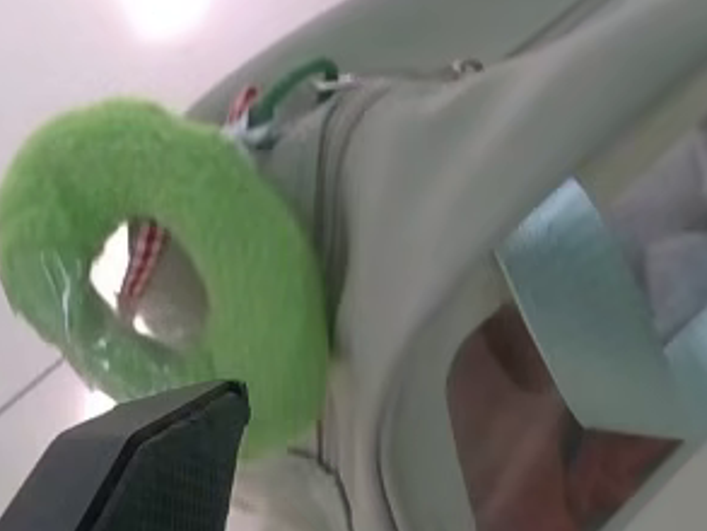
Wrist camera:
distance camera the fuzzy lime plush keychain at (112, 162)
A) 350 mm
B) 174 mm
B) 174 mm
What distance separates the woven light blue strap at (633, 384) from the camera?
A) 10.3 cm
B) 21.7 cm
B) 21.7 cm
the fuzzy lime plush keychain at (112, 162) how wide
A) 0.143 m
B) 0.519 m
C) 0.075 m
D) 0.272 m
C) 0.075 m
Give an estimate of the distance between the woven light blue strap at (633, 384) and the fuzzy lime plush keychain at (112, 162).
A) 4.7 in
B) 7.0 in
A) 4.7 in
